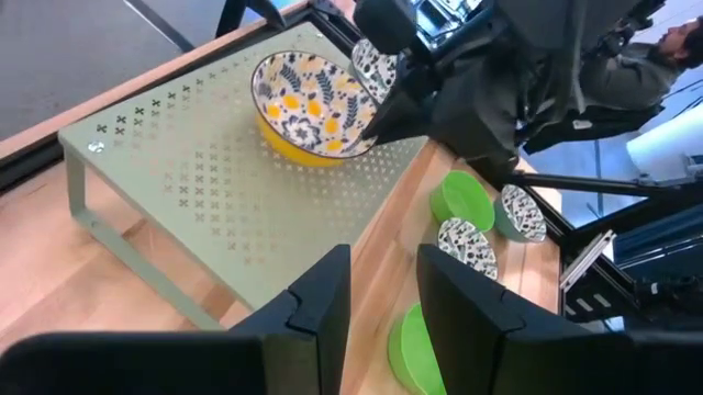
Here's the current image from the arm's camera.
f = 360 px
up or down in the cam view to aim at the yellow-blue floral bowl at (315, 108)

up

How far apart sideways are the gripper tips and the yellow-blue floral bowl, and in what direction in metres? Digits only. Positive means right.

-0.052

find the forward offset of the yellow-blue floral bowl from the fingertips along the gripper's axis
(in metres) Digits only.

0.298

